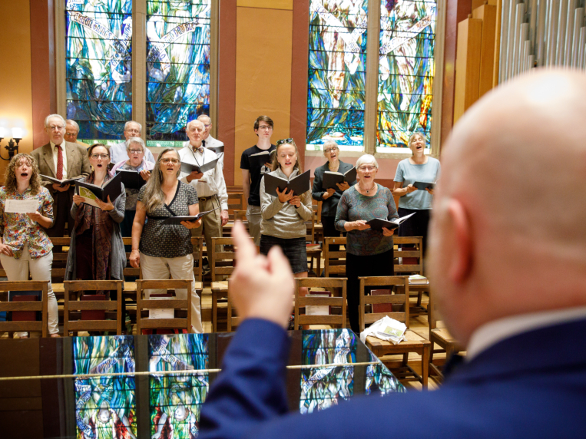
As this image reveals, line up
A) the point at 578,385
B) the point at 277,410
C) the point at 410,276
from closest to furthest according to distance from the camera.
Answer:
the point at 578,385, the point at 277,410, the point at 410,276

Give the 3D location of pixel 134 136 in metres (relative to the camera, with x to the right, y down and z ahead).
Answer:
(-1.81, -0.96, 5.99)

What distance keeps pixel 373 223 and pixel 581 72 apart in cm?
377

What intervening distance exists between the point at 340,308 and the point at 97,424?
2159mm

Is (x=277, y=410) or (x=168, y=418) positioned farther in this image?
(x=168, y=418)

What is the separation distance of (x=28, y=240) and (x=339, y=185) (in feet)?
9.98

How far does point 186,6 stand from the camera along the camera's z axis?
863cm

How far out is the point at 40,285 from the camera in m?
3.61

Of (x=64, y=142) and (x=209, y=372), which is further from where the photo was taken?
(x=64, y=142)

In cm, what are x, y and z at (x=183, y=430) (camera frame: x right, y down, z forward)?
(-43, 82, 205)

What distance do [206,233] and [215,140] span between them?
149cm

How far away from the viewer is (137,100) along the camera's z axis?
8.51m

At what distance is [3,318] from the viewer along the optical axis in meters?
4.58

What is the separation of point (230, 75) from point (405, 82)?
3.19 m

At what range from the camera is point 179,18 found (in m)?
8.63

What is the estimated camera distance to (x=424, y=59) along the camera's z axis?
30.6ft

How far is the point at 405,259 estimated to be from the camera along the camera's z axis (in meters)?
5.25

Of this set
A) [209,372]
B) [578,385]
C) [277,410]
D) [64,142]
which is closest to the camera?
[578,385]

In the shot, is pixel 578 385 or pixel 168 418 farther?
pixel 168 418

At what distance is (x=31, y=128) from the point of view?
25.7 ft

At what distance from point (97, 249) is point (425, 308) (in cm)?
350

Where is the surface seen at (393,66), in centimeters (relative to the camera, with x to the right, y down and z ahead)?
(179, -273, 934)

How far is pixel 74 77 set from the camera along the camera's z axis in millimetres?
8400
